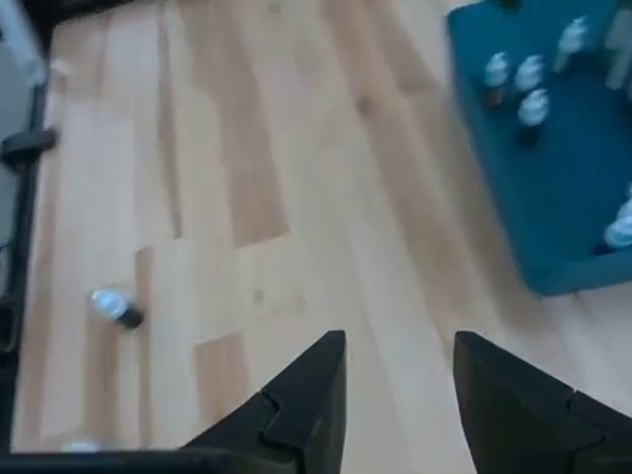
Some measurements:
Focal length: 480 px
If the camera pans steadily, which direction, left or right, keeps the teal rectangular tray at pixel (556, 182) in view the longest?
right
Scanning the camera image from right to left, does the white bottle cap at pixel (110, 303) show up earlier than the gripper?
no
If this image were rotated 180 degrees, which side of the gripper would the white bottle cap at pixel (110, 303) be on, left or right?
right
